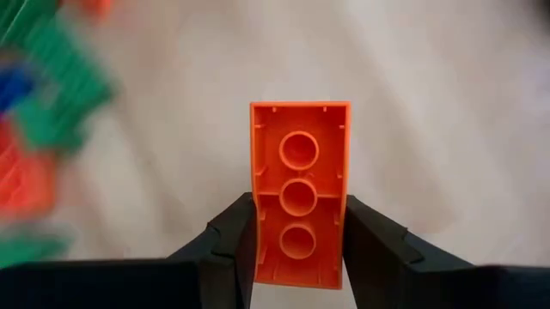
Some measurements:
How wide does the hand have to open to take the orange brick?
30 mm.
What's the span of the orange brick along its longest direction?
64 mm.
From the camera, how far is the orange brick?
94 mm.
